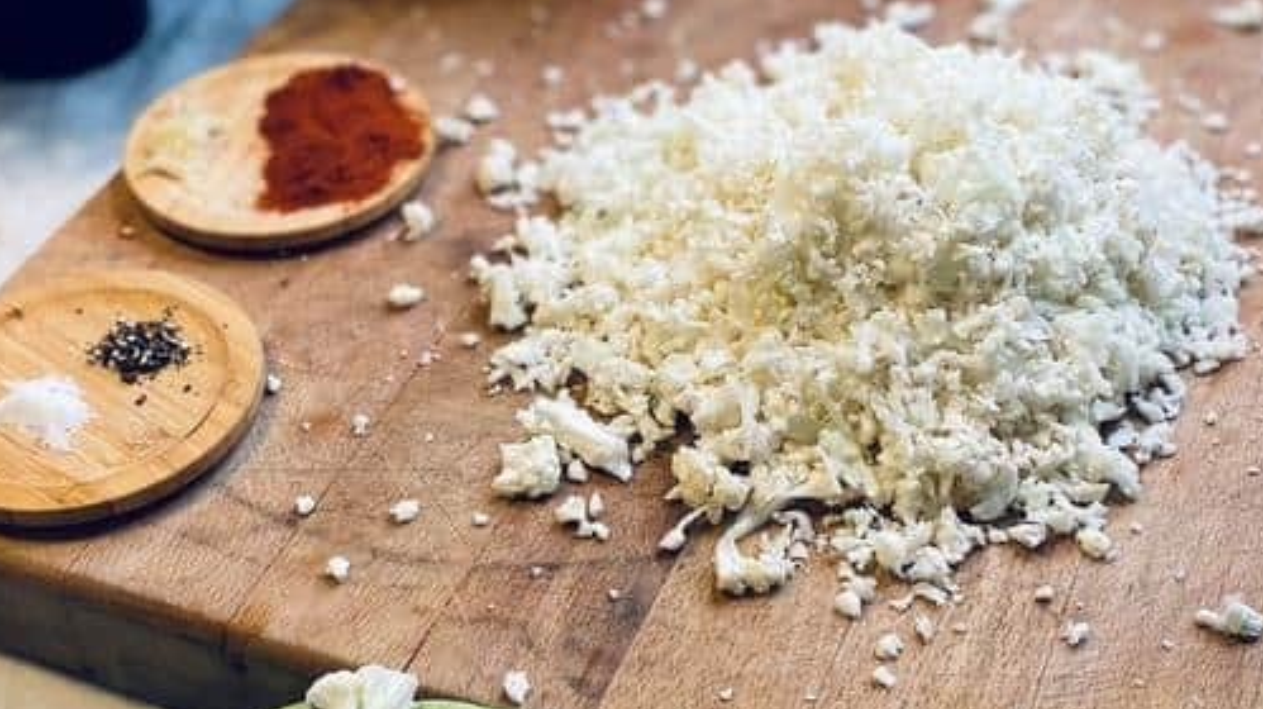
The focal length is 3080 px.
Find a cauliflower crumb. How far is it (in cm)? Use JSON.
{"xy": [821, 282], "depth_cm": 88.5}
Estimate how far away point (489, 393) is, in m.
0.904
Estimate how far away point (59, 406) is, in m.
0.882
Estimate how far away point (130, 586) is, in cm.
85.0
